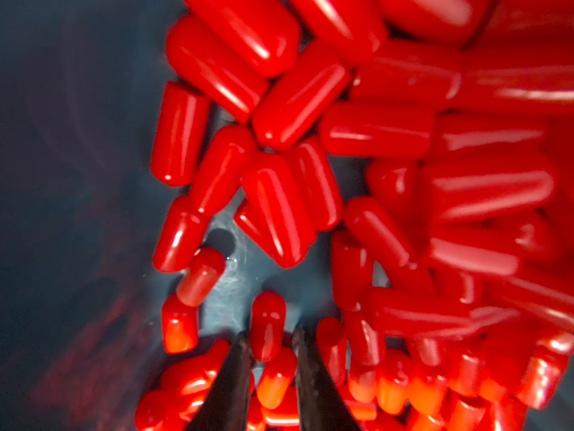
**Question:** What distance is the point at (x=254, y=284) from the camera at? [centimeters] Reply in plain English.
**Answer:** From the viewpoint of this photo, the point at (x=254, y=284) is 8.3 centimeters away.

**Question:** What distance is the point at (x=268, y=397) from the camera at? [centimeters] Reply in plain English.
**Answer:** From the viewpoint of this photo, the point at (x=268, y=397) is 9.4 centimeters away.

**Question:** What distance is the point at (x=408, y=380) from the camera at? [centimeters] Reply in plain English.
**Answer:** From the viewpoint of this photo, the point at (x=408, y=380) is 8.9 centimeters away.

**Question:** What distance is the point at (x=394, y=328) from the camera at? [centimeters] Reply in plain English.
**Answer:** From the viewpoint of this photo, the point at (x=394, y=328) is 6.6 centimeters away.

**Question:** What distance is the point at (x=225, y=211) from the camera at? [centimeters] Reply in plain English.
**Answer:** From the viewpoint of this photo, the point at (x=225, y=211) is 7.3 centimeters away.

